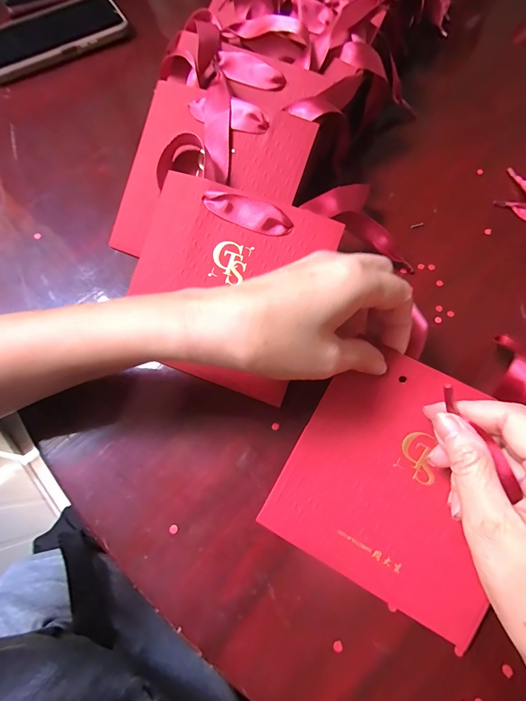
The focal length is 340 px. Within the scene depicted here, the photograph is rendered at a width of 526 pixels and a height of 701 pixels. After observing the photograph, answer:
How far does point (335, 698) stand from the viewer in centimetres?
19.1

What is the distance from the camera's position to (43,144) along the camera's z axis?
353 mm

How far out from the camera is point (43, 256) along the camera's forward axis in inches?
11.36

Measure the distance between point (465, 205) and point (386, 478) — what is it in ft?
0.85

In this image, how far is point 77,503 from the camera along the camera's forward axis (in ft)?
0.75

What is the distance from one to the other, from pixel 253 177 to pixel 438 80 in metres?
0.28

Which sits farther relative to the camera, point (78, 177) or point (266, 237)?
point (78, 177)

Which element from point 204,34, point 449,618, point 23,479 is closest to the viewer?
point 449,618

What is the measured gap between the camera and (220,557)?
0.22 meters

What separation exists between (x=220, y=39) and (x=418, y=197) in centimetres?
21.7

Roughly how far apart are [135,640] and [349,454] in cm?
25.9

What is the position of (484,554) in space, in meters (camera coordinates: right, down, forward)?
(0.095, 0.087, 0.143)

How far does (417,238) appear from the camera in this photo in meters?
0.30

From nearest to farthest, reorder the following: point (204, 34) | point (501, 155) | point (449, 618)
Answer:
point (449, 618) → point (204, 34) → point (501, 155)

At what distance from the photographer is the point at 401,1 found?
1.022 ft

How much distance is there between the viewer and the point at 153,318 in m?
0.16

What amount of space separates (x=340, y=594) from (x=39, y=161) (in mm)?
466

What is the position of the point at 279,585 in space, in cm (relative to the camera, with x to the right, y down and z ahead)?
(1.0, 14.7, 21.0)

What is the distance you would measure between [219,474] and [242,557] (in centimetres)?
5.2

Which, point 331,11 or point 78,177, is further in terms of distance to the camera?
point 78,177

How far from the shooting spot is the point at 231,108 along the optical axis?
25.8 centimetres

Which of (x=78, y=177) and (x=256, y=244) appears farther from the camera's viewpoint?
(x=78, y=177)

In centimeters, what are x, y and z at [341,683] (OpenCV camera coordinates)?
(4.5, 19.2, 19.4)
